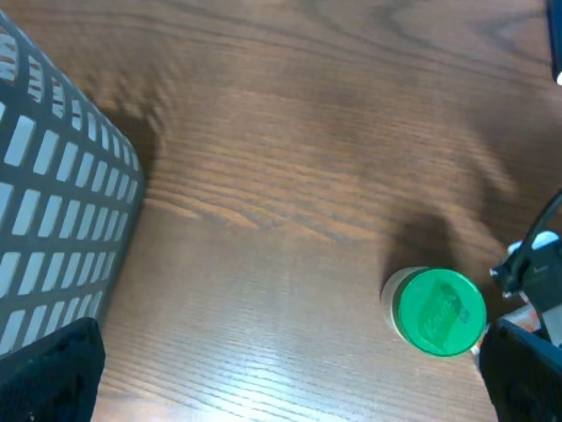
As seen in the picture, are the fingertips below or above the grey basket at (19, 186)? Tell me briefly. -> In the picture, the fingertips are below the grey basket at (19, 186).
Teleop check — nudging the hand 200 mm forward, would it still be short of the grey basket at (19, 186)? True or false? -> false
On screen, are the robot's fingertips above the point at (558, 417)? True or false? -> True.
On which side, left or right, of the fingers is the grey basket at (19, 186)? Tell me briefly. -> Going by the photo, left.
